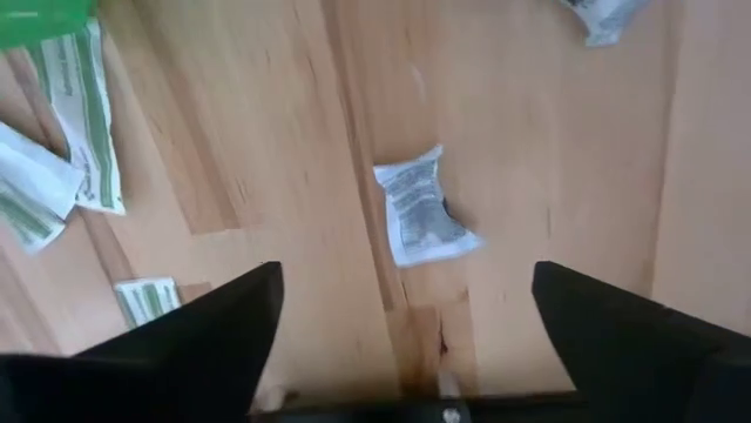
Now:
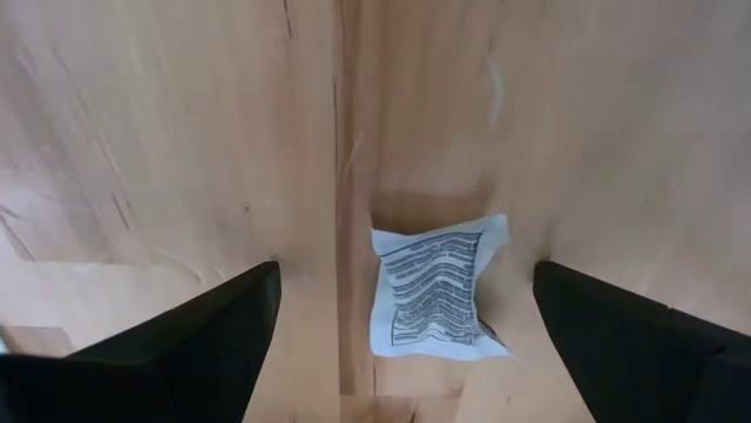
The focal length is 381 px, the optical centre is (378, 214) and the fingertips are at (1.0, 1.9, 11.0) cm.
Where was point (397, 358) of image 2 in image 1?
[415, 269]
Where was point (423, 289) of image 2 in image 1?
[413, 203]
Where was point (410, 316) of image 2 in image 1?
[408, 223]
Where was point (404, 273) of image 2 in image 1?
[396, 192]
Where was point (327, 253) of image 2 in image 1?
[355, 195]
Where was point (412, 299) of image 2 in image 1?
[406, 210]
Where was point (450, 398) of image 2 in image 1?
[461, 302]
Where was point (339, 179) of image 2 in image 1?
[352, 147]
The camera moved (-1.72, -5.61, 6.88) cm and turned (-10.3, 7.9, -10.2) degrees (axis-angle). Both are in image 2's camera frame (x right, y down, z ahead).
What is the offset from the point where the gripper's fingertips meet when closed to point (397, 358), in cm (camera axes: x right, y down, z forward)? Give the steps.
Same point in image 1: (415, 269)
Lens distortion: small
Without the rotation = (415, 269) rotated by (10.3, -7.9, 10.2) degrees = (358, 201)
Disparity in y = 201 - 358 = -157 px
Pixels from centre = 201 - 214 = -13 px
Depth = (focal length · move down - pixels from centre · move ahead) / disparity = (381 · (-5.61) - (-13) · 6.88) / (-157) = (-2137.41 - (-89.44)) / (-157) = -2047.97 / (-157) = 13.0 cm
Right of the camera = (x - centre x) · depth / focal length = (397 - 378) · 13.0 / 381 = 0.6 cm
Down from the camera = (y - centre y) · depth / focal length = (358 - 214) · 13.0 / 381 = 4.9 cm
Offset = (right, down, depth) - fingertips = (0.6, 4.9, 13.0) - (1.0, 1.9, 11.0) = (-0.4, 3.0, 2.0) cm
Would closing now pinch that exact spot? no
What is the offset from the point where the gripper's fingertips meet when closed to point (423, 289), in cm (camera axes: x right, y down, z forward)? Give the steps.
Same point in image 1: (413, 203)
Lens distortion: small
Without the rotation = (413, 203) rotated by (10.3, -7.9, 10.2) degrees = (368, 136)
Disparity in y = 136 - 289 = -153 px
Pixels from centre = 136 - 214 = -78 px
Depth = (focal length · move down - pixels from centre · move ahead) / disparity = (381 · (-5.61) - (-78) · 6.88) / (-153) = (-2137.41 - (-536.64)) / (-153) = -1600.77 / (-153) = 10.5 cm
Right of the camera = (x - centre x) · depth / focal length = (423 - 378) · 10.5 / 381 = 1.2 cm
Down from the camera = (y - centre y) · depth / focal length = (289 - 214) · 10.5 / 381 = 2.1 cm
Offset = (right, down, depth) - fingertips = (1.2, 2.1, 10.5) - (1.0, 1.9, 11.0) = (0.2, 0.2, -0.5) cm
Would closing now pinch that exact spot? yes
